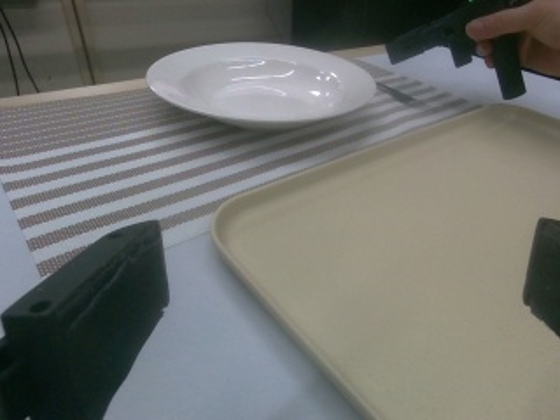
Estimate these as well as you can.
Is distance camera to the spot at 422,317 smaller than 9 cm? no
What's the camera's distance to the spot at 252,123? Depth: 29.1 cm.
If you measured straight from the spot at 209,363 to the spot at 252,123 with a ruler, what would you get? Roughly 18.3 cm in a straight line.
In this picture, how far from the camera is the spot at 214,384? 15.8 cm.
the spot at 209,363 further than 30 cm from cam no
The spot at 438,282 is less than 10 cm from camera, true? no
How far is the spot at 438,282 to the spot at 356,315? About 5.4 cm apart.
